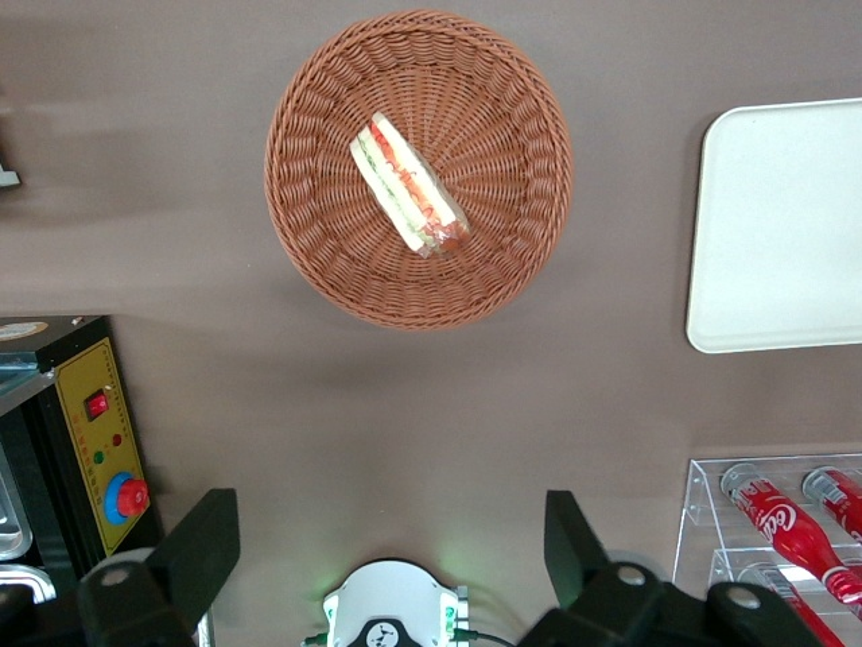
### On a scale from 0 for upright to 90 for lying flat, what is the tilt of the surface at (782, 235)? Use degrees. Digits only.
90

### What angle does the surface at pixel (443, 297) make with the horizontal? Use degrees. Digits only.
55

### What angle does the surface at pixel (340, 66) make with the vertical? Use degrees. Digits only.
28

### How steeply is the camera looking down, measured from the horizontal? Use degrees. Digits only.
71

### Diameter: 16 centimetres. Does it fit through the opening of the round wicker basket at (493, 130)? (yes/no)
Yes.

